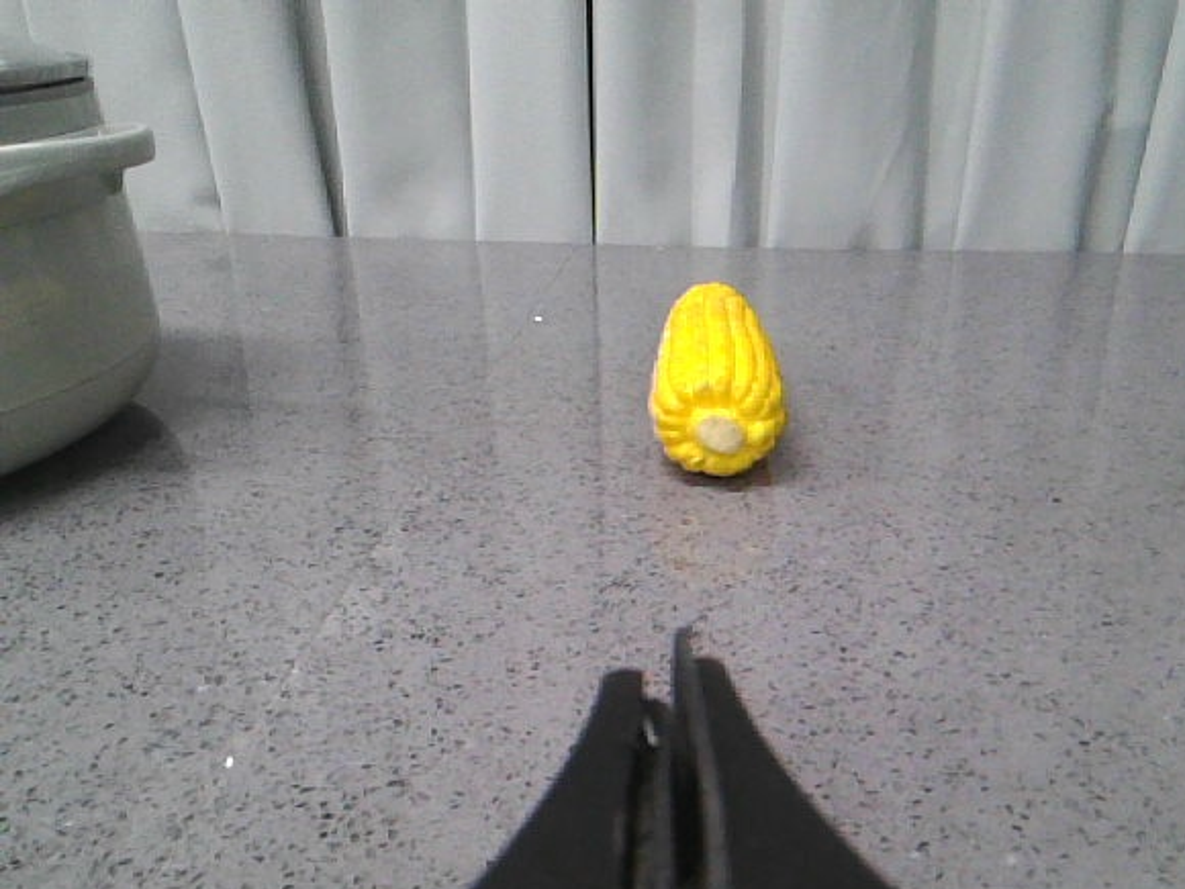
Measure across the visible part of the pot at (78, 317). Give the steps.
Real size ≈ 14.1 cm
Edge pixels: (79, 56), (79, 436)
Apparent size = 436 - 56 = 380 px
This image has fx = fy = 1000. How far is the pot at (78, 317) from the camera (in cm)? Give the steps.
Depth = focal length * real size / apparent size = 1000 * 14.1 / 380 = 37.1 cm
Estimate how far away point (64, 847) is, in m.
0.218
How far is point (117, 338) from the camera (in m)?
0.388
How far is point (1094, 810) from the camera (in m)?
0.229
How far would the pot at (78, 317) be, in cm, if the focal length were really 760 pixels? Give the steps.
Depth = focal length * real size / apparent size = 760 * 14.1 / 380 = 28.2 cm
